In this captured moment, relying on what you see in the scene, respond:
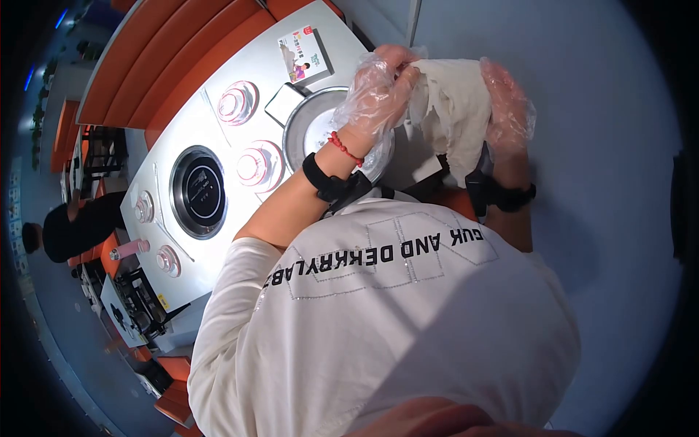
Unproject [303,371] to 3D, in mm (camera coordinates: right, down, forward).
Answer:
(-31, 104, 124)

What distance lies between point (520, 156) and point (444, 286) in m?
0.20

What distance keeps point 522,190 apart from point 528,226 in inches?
2.85

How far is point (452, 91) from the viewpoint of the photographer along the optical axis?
215 mm

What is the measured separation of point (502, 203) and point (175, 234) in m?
1.15

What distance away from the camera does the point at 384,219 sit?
21.5cm

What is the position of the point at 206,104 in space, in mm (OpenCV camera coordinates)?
(-549, -428, 650)

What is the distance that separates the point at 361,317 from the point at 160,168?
1102mm

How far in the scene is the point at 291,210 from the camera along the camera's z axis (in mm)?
277

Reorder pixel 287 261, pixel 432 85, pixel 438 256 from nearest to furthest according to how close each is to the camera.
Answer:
pixel 438 256 < pixel 287 261 < pixel 432 85

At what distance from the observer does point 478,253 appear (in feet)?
0.56

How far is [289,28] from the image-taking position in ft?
1.81

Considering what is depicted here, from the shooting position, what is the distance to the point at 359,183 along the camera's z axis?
1.041 feet

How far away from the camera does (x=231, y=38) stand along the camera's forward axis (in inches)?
35.82

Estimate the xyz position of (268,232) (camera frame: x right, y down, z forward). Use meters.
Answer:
(-0.105, 0.019, 0.279)

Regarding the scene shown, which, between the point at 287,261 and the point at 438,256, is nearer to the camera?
the point at 438,256

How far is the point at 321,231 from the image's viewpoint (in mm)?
217

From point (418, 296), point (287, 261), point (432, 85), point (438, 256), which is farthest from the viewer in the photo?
point (432, 85)

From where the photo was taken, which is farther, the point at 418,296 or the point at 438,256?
the point at 438,256

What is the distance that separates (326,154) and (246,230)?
0.476ft

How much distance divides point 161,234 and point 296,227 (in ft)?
3.29

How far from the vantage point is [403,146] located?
60.3 centimetres
